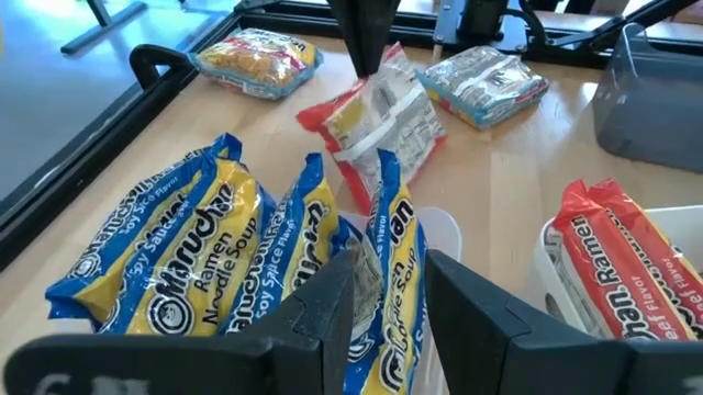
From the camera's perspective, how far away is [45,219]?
0.31 metres

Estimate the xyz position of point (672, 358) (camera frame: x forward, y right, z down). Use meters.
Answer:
(0.034, 0.031, 0.015)

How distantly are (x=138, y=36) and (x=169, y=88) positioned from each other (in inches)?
102.67

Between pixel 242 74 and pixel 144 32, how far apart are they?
2.71 meters

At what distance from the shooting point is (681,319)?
0.468 ft

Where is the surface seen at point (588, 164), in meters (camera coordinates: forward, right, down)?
(0.366, 0.242, -0.039)

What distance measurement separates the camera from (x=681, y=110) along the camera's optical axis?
0.32m

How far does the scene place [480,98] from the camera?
1.266 ft

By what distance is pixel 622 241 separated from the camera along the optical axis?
0.17 m

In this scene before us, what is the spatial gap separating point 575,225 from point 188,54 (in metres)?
0.47

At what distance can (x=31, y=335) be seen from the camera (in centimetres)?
25.2

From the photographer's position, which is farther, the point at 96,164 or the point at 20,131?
the point at 20,131

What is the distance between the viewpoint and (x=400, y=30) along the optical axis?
1.709 ft

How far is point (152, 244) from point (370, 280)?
4.33 inches

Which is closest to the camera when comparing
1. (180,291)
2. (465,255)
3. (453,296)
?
(453,296)

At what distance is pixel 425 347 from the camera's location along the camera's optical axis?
0.25 meters

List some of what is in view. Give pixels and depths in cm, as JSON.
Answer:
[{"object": "silver-red packet", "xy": [378, 115], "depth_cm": 29.4}]

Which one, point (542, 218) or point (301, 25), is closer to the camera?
point (542, 218)
